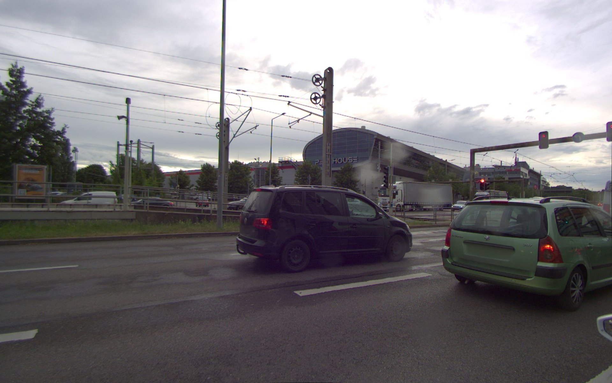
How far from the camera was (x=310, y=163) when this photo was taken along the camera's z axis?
2777 inches

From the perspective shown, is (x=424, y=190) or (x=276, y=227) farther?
(x=424, y=190)

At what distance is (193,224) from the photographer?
39.1 feet

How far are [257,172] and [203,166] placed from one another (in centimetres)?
3279

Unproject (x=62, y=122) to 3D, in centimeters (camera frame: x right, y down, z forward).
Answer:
(-2301, -646, 2944)

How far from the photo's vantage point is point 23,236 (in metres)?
8.36

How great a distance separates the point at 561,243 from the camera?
4.14 metres

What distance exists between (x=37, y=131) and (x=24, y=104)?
7.95 feet

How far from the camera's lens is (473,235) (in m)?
4.78

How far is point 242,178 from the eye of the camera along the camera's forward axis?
2897 inches

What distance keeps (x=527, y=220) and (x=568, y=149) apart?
1983cm

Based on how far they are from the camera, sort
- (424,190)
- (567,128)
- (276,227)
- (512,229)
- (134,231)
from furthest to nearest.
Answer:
(424,190)
(567,128)
(134,231)
(276,227)
(512,229)

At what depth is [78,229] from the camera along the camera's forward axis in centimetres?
950

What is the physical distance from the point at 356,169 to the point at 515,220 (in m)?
73.1

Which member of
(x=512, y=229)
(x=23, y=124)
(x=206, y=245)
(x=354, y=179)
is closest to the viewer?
(x=512, y=229)

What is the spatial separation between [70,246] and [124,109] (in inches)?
229

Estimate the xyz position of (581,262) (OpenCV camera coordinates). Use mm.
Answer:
(3771, 910, 4326)

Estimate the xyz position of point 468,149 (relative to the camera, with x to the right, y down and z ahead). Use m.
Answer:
(12.47, -3.29, 24.41)

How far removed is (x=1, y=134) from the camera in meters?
26.6

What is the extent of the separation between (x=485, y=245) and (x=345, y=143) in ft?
238

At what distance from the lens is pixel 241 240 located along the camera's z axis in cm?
559

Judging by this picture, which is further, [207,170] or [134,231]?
[207,170]

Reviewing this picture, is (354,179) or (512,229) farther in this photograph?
(354,179)
